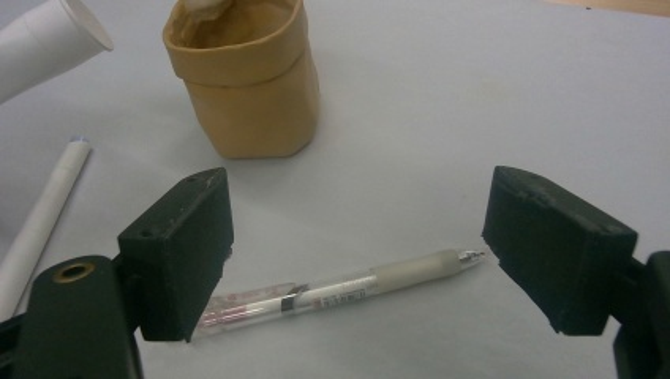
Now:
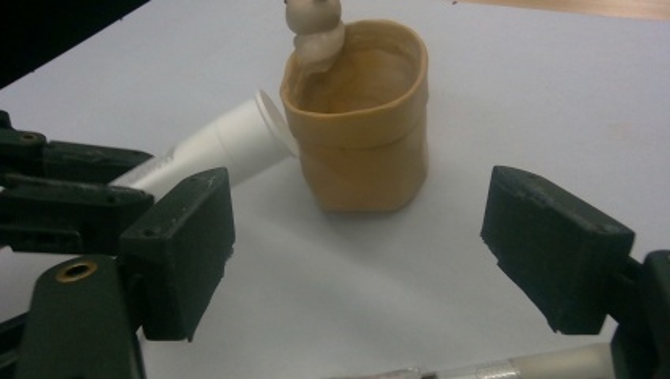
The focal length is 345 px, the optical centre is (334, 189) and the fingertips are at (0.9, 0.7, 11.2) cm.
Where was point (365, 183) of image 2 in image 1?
[254, 125]
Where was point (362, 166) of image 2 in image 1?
[247, 106]
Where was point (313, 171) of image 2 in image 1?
[205, 115]
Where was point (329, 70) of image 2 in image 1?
[218, 19]
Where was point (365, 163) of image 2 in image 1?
[249, 103]
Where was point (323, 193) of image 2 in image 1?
[217, 138]
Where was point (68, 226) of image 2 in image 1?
out of view
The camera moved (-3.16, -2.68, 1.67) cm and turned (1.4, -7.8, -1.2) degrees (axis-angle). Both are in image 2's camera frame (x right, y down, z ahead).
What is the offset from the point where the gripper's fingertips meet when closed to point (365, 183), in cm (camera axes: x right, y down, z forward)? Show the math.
Match in image 1: (254, 125)
Lens distortion: small
With the camera's turn undone = (254, 125) rotated by (-1.4, 7.8, 1.2) degrees = (304, 134)
Disparity in x = 304 - 365 = -61 px
Pixels from centre = 304 - 334 = -30 px
Depth = (focal length * move right - pixels from centre * move ahead) / disparity = (345 * (-3.16) - (-30) * 1.67) / (-61) = (-1090.2 - (-50.1)) / (-61) = -1040.1 / (-61) = 17.1 cm
Right of the camera = (x - centre x) * depth / focal length = (365 - 334) * 17.1 / 345 = 1.5 cm
Down from the camera = (y - centre y) * depth / focal length = (183 - 189) * 17.1 / 345 = -0.3 cm
Offset = (right, down, depth) - fingertips = (1.5, -0.3, 17.1) - (0.9, 0.7, 11.2) = (0.6, -1.0, 5.9) cm
Between the fingers? no
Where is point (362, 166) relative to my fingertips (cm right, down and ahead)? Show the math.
Match in image 1: (247, 106)
Lens distortion: small
With the camera's turn undone = (247, 106) rotated by (-1.4, 7.8, 1.2) degrees = (298, 115)
Disparity in x = 298 - 362 = -64 px
Pixels from centre = 298 - 334 = -36 px
Depth = (focal length * move right - pixels from centre * move ahead) / disparity = (345 * (-3.16) - (-36) * 1.67) / (-64) = (-1090.2 - (-60.12)) / (-64) = -1030.08 / (-64) = 16.1 cm
Right of the camera = (x - centre x) * depth / focal length = (362 - 334) * 16.1 / 345 = 1.3 cm
Down from the camera = (y - centre y) * depth / focal length = (166 - 189) * 16.1 / 345 = -1.1 cm
Offset = (right, down, depth) - fingertips = (1.3, -1.1, 16.1) - (0.9, 0.7, 11.2) = (0.4, -1.8, 4.9) cm
Between the fingers? no
